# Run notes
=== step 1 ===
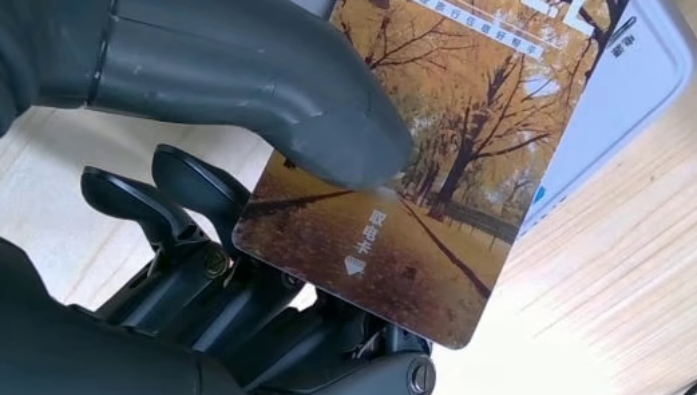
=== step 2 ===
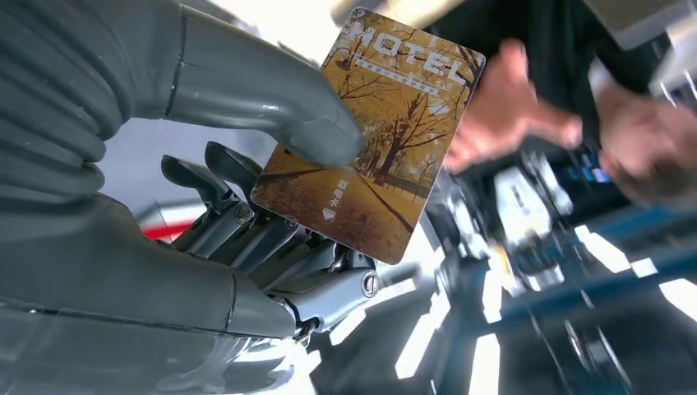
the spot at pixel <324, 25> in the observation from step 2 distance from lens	0.525 m
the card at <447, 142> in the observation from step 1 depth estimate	0.132 m
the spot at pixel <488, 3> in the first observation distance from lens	0.136 m
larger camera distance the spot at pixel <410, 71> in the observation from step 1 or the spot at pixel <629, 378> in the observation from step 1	the spot at pixel <629, 378> in the observation from step 1
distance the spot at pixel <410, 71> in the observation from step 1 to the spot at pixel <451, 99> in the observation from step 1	0.012 m
